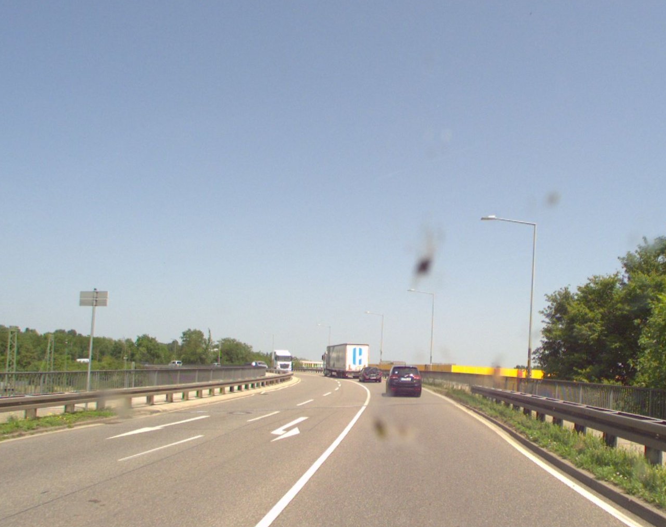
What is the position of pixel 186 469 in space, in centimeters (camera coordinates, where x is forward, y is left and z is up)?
(748, 218, -304)

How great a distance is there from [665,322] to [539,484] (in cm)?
730

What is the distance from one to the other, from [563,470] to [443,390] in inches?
914

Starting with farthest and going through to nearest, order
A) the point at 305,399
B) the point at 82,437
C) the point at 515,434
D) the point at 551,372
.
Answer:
the point at 305,399 → the point at 551,372 → the point at 82,437 → the point at 515,434

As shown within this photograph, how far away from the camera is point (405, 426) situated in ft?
40.3

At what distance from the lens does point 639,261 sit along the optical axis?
21.2 meters

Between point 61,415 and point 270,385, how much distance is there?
20733 millimetres

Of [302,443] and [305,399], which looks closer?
[302,443]

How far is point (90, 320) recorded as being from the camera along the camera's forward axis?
48.9 ft

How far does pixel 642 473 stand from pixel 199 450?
729 centimetres

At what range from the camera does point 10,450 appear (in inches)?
378

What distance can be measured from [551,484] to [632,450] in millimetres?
1825

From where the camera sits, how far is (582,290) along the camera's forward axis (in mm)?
20941

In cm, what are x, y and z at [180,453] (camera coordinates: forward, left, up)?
(899, 272, -336)

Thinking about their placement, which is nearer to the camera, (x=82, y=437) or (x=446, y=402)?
(x=82, y=437)

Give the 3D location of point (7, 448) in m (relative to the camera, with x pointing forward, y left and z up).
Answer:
(9.74, 6.00, -3.44)

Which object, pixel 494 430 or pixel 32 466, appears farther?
pixel 494 430

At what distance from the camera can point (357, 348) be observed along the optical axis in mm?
55624

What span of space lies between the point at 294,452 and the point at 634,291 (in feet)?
52.3

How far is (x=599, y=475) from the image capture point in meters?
5.54

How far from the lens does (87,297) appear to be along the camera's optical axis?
1529 cm

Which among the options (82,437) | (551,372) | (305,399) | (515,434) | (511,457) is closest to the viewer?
(511,457)

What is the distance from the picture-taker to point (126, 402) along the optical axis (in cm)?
1856
